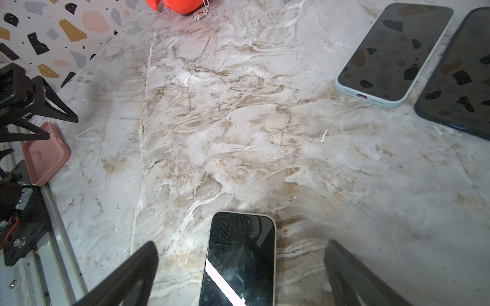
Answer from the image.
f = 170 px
1. How far should the hand move laterally to line up with the light blue case at pixel (392,53)? A rough figure will do.
right 18 cm
2. How far ahead of the fingertips is the light blue case at pixel (392,53), measured along the gripper's pointing direction? A rough figure will do.
17 cm
3. For the hand to aim right at the light blue case at pixel (392,53), up or down according to its camera?
up
